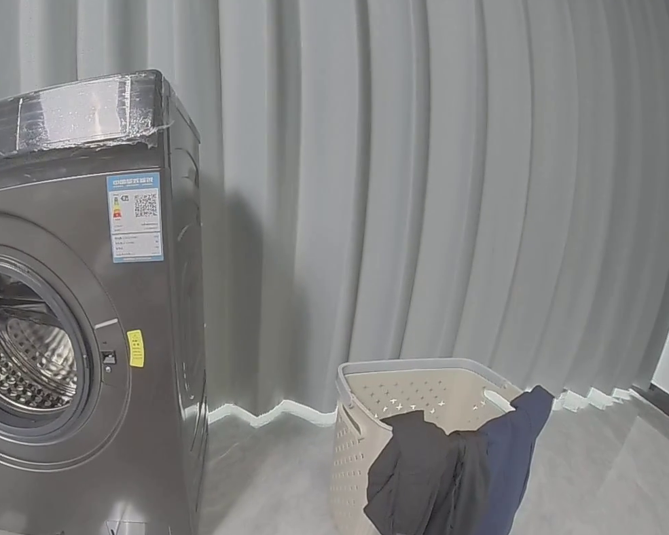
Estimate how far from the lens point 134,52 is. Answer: 82 cm
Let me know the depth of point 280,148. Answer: 97 cm
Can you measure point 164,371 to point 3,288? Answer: 56 cm
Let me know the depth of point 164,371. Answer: 44 cm
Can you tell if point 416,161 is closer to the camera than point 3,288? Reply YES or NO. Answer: NO
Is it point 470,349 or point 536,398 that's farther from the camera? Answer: point 470,349
